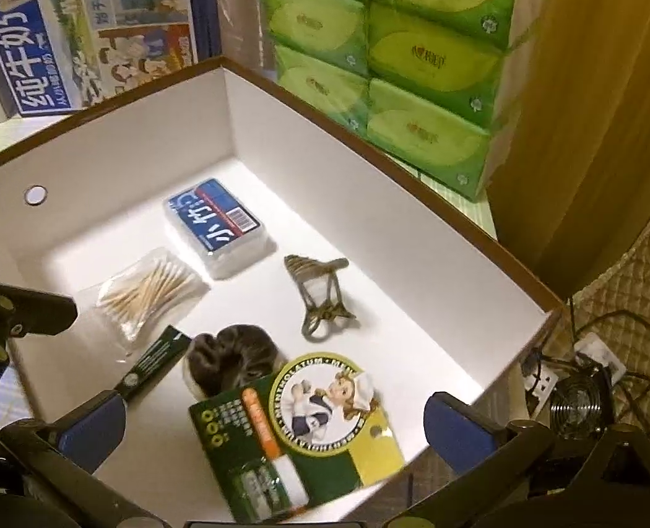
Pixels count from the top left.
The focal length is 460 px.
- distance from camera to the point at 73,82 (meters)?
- Approximately 0.476 meters.
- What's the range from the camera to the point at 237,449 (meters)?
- The depth is 0.259 meters.
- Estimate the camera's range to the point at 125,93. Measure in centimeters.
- It's roughly 33.6 centimeters from the lens.
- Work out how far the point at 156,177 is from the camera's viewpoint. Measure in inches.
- 16.0 inches, roughly.
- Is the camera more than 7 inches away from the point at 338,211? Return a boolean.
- True
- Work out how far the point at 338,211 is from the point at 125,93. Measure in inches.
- My estimate is 7.8 inches.
